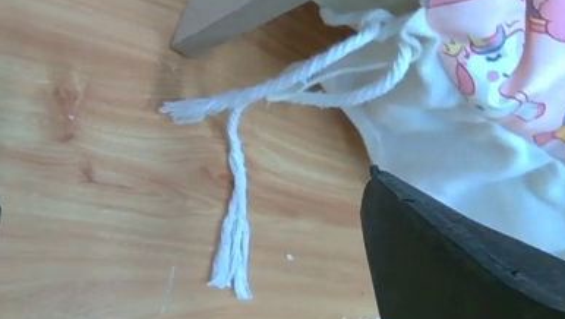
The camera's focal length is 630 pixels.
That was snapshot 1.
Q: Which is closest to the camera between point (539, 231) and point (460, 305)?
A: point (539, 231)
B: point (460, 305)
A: B
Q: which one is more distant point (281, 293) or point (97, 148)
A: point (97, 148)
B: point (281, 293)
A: B
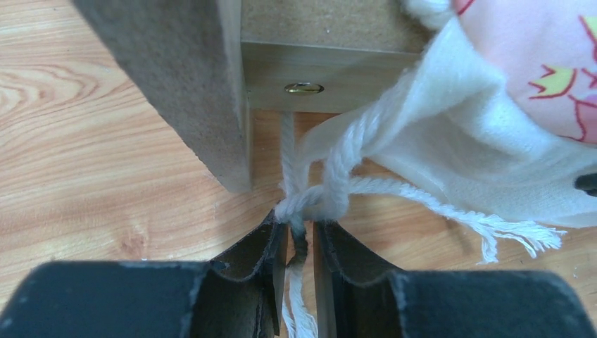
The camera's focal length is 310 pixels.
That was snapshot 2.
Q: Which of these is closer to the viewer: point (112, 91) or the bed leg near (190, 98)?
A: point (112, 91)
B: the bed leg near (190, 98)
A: B
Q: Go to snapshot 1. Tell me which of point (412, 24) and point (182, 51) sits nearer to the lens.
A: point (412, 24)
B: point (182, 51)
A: A
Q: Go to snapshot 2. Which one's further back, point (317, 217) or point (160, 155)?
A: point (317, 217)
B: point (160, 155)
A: B
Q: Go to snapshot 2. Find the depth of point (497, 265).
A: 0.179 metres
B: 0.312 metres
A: A
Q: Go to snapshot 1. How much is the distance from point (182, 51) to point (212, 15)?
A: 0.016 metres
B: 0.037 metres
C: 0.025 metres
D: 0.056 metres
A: B
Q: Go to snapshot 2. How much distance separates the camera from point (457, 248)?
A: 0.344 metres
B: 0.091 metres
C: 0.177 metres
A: C
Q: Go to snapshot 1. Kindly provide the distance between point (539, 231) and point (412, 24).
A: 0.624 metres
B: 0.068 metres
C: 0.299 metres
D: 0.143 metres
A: D
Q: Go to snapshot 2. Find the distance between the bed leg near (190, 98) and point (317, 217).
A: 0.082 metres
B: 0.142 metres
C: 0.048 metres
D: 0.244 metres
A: A
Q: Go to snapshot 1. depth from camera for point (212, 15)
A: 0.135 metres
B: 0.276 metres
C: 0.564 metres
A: B
